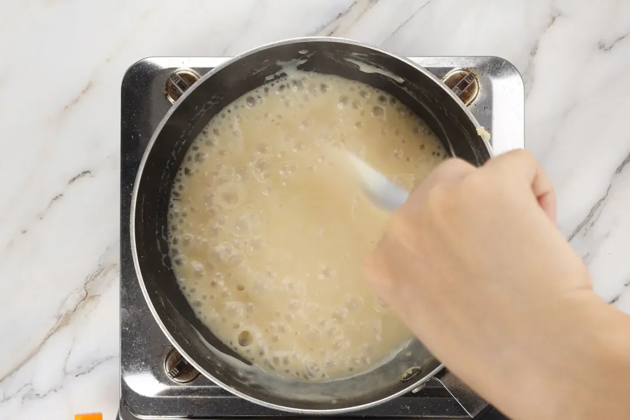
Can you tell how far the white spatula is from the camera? 15.1 in.
